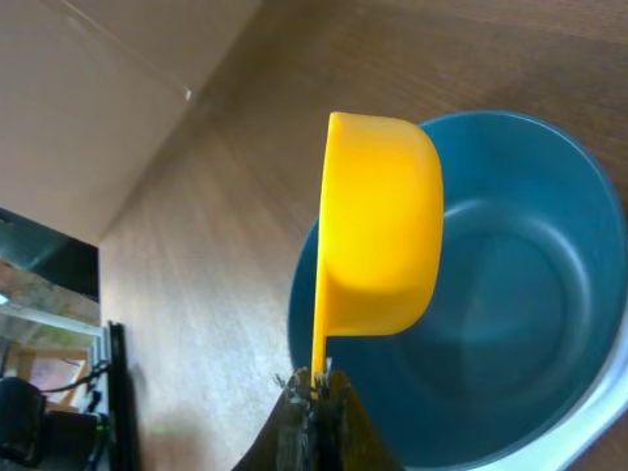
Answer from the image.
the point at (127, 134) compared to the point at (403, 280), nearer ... point at (403, 280)
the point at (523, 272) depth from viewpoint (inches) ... 8.7
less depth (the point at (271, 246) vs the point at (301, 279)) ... point at (301, 279)
